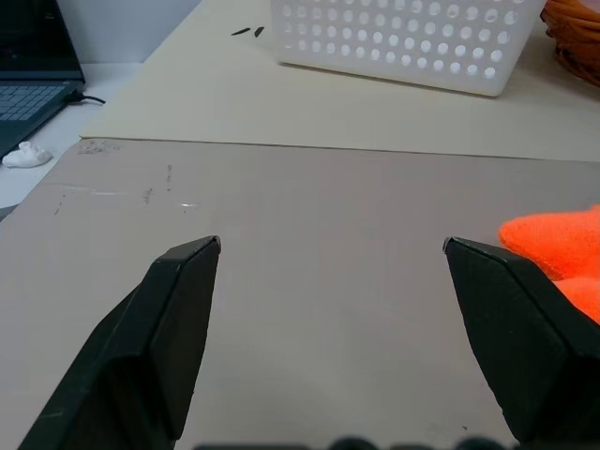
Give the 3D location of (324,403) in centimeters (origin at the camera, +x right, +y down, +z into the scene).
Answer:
(1.0, 7.1, 14.7)

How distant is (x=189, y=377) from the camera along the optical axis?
0.249ft

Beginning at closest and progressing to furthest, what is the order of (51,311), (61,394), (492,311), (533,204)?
(61,394) → (492,311) → (51,311) → (533,204)

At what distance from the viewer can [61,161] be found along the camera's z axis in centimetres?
27.5

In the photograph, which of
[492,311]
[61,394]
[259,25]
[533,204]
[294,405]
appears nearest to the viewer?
[61,394]

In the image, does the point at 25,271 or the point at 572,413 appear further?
the point at 25,271

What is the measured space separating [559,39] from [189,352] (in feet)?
1.446

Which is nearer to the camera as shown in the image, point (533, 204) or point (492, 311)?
point (492, 311)

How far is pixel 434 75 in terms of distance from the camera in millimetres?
329

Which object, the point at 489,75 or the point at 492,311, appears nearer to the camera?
the point at 492,311

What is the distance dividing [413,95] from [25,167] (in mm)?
409

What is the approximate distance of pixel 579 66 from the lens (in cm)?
35.2

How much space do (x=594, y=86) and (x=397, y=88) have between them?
0.187 meters

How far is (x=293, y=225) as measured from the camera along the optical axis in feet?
0.737

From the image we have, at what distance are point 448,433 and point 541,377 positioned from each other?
0.291 ft

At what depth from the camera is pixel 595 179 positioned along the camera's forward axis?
0.821ft

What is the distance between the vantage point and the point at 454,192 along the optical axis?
9.58 inches

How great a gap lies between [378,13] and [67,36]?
44.1 cm

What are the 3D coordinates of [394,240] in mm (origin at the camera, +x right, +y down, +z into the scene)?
(55, 8, 214)

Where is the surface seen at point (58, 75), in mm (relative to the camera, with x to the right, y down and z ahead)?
(-352, -221, 533)

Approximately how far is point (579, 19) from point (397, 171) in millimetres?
232

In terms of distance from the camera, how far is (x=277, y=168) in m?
0.265

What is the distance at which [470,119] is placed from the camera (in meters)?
0.309
